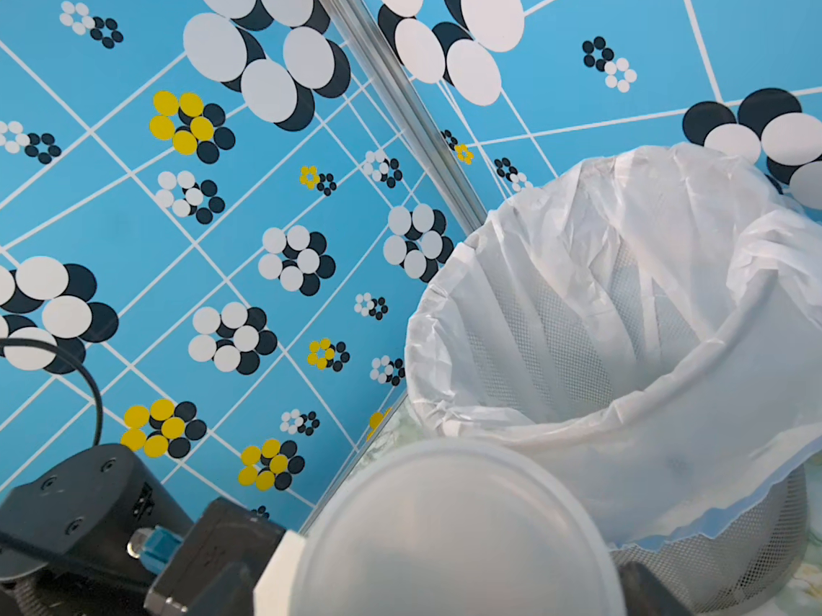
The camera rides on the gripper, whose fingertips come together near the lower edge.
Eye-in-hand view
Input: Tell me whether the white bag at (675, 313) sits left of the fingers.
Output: no
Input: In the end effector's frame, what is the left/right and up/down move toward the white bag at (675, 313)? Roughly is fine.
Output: Shift 8in to the right and 4in down.
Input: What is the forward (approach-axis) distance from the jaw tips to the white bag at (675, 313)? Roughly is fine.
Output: Estimated 12in.
